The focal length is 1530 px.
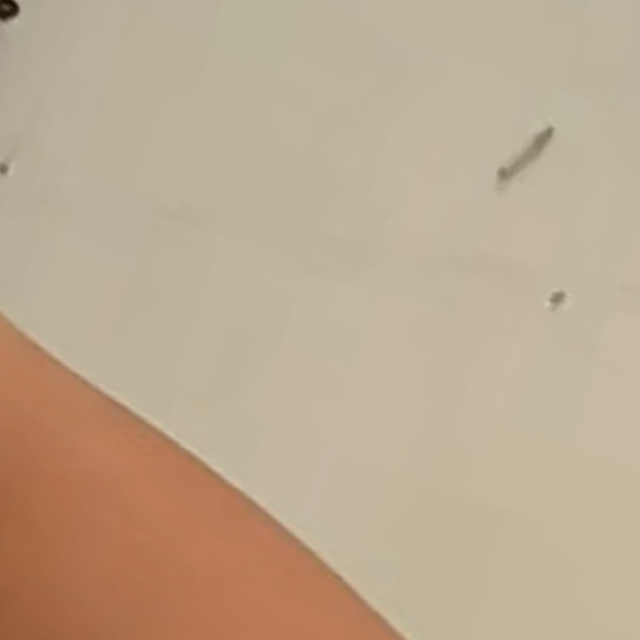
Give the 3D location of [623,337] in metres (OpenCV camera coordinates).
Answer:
(0.230, 0.013, 1.146)

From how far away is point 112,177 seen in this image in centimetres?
119.0

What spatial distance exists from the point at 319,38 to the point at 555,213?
266 millimetres

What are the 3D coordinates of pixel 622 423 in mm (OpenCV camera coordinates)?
(229, 78, 1142)

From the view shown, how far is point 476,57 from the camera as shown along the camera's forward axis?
4.224ft

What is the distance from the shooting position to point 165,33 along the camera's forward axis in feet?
4.152

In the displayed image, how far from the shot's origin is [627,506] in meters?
1.142

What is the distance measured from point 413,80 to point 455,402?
0.281m

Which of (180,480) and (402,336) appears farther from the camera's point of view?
(402,336)

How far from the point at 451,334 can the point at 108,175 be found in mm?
287

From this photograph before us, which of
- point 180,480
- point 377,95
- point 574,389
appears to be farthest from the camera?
point 377,95

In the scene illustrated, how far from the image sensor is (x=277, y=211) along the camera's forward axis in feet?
3.946

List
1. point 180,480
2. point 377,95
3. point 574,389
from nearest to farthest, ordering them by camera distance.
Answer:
1. point 180,480
2. point 574,389
3. point 377,95

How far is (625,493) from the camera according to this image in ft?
3.746

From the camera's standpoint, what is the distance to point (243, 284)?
1.194 metres

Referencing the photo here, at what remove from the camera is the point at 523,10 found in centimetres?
132.9

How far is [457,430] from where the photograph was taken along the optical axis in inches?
46.51

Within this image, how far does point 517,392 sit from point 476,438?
0.160 ft

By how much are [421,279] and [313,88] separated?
0.208 m

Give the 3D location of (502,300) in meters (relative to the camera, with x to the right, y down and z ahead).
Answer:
(0.140, -0.015, 1.167)

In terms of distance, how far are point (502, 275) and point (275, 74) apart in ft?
0.895

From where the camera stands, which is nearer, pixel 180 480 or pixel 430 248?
pixel 180 480
